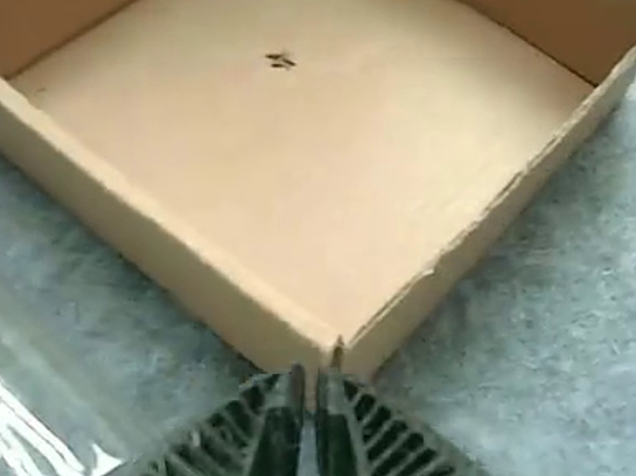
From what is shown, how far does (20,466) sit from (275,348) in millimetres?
68

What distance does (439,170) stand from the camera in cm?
22.4

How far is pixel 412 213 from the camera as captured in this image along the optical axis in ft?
0.710

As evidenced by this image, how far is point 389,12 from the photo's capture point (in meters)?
0.260

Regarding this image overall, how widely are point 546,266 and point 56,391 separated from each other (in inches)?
5.30

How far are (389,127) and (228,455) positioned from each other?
0.486 ft

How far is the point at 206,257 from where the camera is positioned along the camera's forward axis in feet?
0.524

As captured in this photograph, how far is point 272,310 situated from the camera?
153 mm

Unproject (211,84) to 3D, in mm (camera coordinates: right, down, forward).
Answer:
(-34, -50, 243)

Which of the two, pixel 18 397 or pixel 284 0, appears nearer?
pixel 18 397

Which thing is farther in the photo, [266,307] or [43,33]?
[43,33]

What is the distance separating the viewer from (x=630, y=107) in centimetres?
24.0

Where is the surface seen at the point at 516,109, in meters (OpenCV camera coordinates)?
(0.064, -0.041, 0.236)

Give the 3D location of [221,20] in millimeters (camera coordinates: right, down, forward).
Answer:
(-33, -75, 258)

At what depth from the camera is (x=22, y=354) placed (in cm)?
19.5

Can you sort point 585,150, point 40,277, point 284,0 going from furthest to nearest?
point 284,0 > point 585,150 > point 40,277

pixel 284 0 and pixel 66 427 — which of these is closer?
pixel 66 427

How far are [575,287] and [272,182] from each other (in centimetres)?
9.3

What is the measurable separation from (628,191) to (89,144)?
0.538ft

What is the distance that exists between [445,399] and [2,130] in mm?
137

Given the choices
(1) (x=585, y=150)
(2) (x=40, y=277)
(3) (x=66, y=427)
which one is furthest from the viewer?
(1) (x=585, y=150)

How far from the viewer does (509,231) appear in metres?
0.214

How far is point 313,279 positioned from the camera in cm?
20.5
